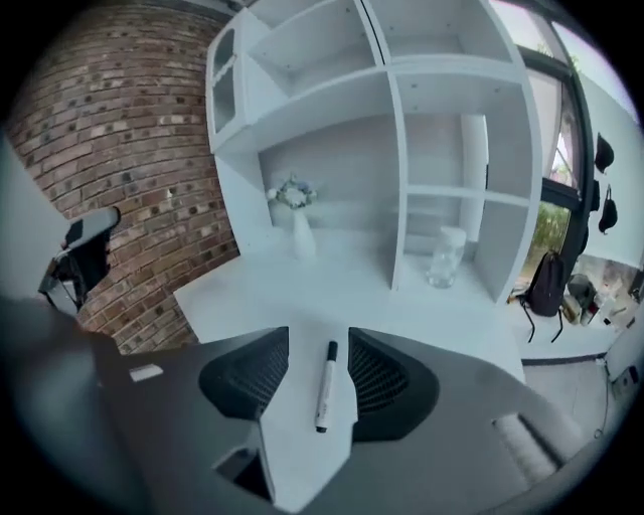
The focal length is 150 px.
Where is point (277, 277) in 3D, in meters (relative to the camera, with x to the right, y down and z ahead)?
(-0.148, 0.078, 0.498)

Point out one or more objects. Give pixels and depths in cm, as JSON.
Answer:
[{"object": "marker", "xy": [325, 387], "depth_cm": 18.7}]

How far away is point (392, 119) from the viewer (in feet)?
1.28

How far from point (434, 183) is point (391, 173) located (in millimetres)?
159

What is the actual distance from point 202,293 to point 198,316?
13.2 cm

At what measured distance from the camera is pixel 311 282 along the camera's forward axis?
45.1 cm

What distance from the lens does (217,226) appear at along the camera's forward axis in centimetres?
71.2

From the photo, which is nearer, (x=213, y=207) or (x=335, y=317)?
(x=335, y=317)

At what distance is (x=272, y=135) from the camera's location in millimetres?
491

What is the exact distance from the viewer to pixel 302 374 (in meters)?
0.21

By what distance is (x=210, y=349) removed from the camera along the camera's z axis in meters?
0.06

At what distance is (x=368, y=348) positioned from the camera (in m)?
0.08

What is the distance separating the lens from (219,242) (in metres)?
0.74

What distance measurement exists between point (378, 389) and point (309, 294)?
34.5 centimetres

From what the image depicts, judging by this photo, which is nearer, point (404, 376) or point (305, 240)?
point (404, 376)

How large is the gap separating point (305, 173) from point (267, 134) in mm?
238

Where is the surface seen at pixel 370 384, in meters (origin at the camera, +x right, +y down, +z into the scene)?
(0.030, 0.079, 0.073)

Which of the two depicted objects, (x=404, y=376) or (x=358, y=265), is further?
(x=358, y=265)
